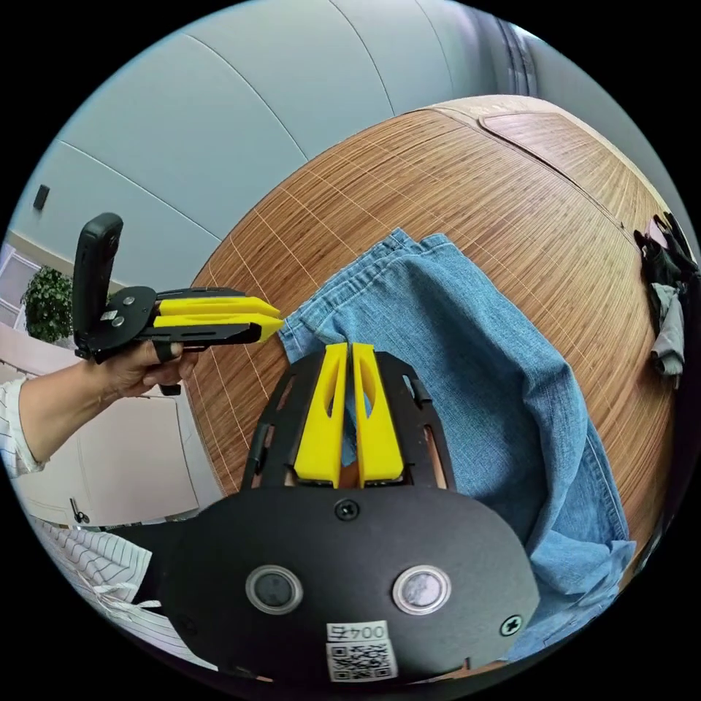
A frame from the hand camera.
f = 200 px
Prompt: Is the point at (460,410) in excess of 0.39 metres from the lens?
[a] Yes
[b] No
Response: [b] No

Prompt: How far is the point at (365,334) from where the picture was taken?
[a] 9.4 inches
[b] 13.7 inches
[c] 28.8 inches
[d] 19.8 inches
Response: [a] 9.4 inches

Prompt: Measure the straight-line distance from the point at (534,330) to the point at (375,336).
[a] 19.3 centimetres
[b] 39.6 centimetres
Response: [a] 19.3 centimetres

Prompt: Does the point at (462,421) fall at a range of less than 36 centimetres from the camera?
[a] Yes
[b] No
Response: [a] Yes

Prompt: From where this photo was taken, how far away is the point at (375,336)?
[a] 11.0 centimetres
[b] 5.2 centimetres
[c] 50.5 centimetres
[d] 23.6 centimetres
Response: [d] 23.6 centimetres

